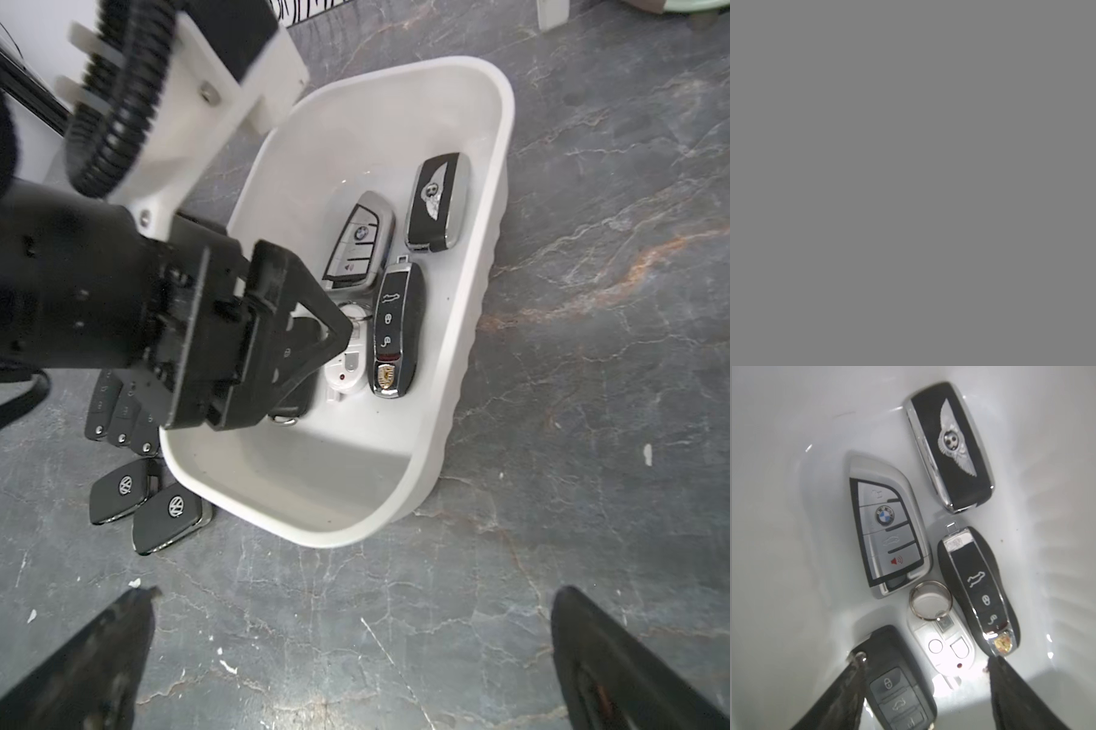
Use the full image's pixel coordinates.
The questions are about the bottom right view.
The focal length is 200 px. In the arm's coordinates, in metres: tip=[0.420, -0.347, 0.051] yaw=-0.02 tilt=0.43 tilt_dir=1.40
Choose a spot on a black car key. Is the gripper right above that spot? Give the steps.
Black car key: at (899, 694)
Spot straight below the gripper: (923, 635)
Gap right in the image ~ -0.014 m
Gap up in the image ~ -0.030 m
Image right, in the arm's axes = (cos(yaw), sin(yaw)) = (cos(-0.02), sin(-0.02)) = (1.000, -0.020)
Image up, in the arm's axes = (-sin(yaw), cos(yaw)) = (0.020, 1.000)
Move = gap right * image right + gap up * image up = -0.014 * (1.000, -0.020) + (-0.030) * (0.020, 1.000) = (-0.015, -0.030) m
New position = tip + move = (0.420, -0.347) + (-0.015, -0.030) = (0.405, -0.377) m
Length of the move = sqrt((-0.015)**2 + (-0.030)**2) = 0.034 m
Lined up (within 0.02 m)? 0.034 >= 0.02, so no
